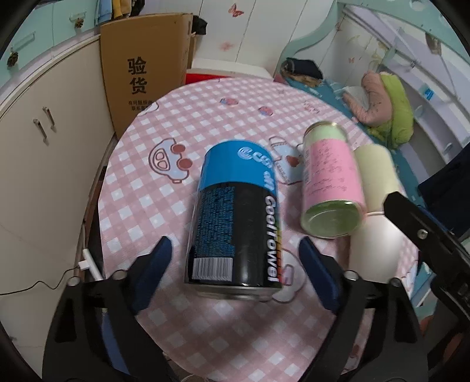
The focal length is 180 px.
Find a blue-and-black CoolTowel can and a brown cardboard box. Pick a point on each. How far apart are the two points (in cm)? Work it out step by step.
Blue-and-black CoolTowel can: pixel (234, 244), depth ≈ 9.5 cm
Brown cardboard box: pixel (144, 50), depth ≈ 58.4 cm
Difference across the image ≈ 81.3 cm
Depth difference = 58.4 - 9.5 = 48.9 cm
Distance = √(difference across the image² + depth difference²) = √(81.3² + 48.9²) = 94.9 cm
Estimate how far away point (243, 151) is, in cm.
13.1
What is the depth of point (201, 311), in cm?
11.9
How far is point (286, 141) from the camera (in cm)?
25.9
